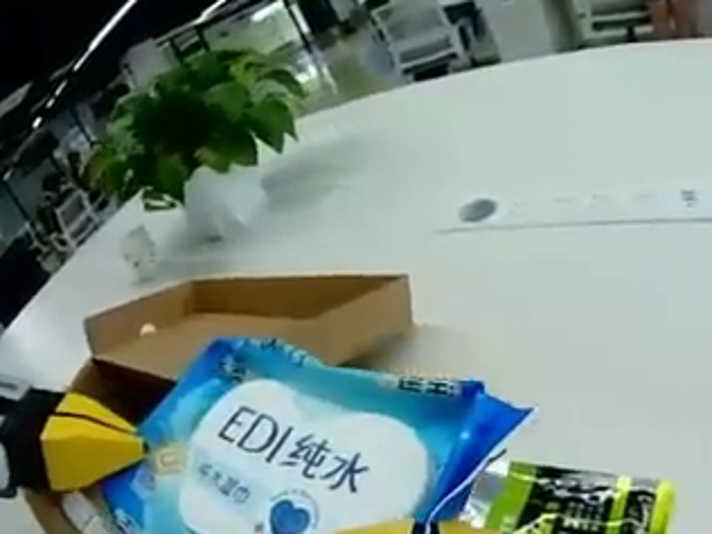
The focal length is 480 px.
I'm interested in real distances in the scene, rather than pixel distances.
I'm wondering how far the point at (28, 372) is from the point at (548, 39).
307.1 centimeters
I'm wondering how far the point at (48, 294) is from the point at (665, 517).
162.0 centimeters
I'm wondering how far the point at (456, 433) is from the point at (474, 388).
1.6 centimeters
